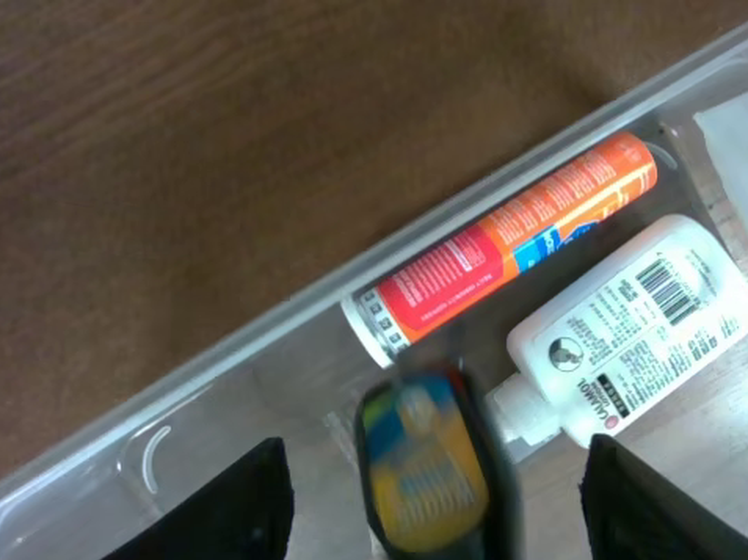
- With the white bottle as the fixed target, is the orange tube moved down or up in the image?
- Down
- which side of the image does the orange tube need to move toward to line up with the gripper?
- Left
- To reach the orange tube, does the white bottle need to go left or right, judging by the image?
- Left
